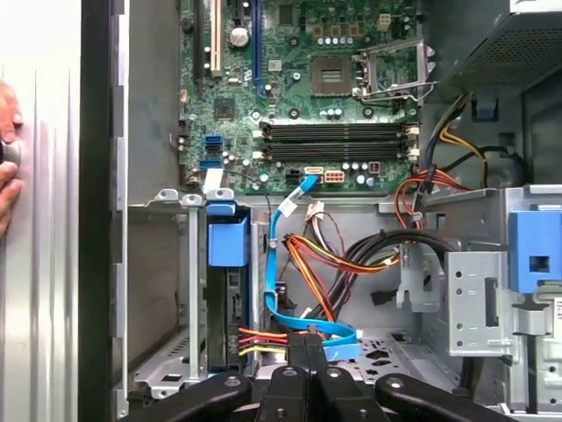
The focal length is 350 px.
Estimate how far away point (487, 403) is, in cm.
21.9
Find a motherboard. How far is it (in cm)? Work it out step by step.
Position in the image: (297, 88)
Opposite edges: (180, 97), (421, 97)
Size in the image = 421 - 180 = 241 px
True size ≈ 24.1 cm
Distance = focal length * true size / size in the image = 350 * 24.1 / 241 = 35.0 cm
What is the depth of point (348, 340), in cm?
17.9
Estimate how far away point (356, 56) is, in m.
0.350
